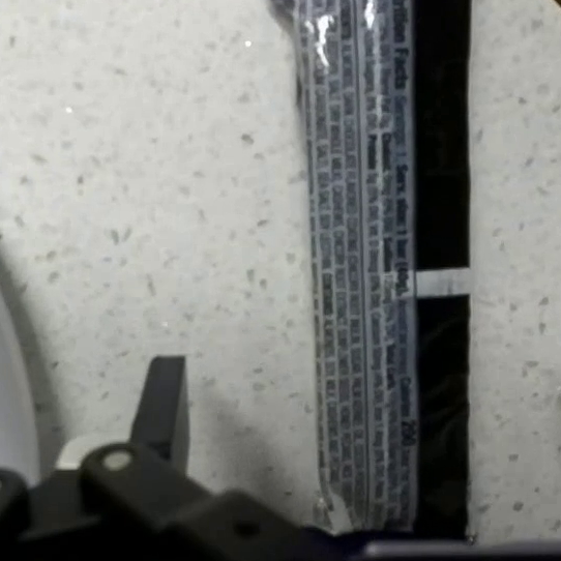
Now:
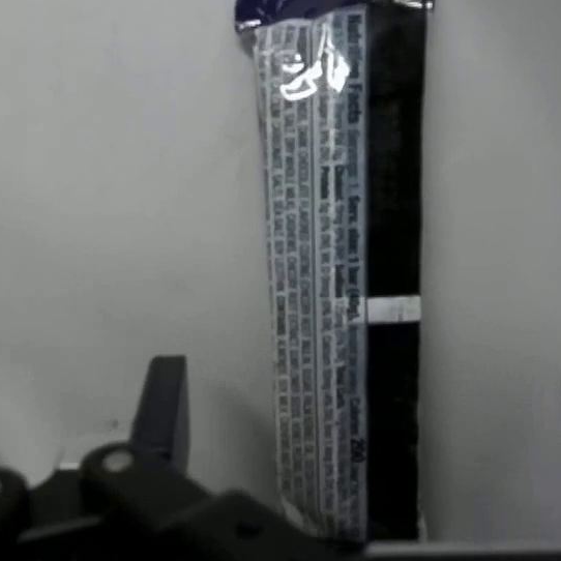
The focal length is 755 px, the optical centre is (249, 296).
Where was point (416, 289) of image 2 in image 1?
moved
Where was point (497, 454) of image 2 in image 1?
out of view
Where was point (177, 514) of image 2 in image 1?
on the gripper
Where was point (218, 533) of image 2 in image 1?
on the gripper
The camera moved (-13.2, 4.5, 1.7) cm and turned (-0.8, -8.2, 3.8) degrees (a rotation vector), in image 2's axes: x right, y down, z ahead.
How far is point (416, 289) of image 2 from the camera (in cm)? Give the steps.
Same point in image 1: it moved, so can't triangulate
Depth by eye ≈ 17.2 cm
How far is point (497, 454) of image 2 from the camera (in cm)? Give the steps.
Same point in image 1: out of view, so can't triangulate
Depth by eye ≈ 20.3 cm
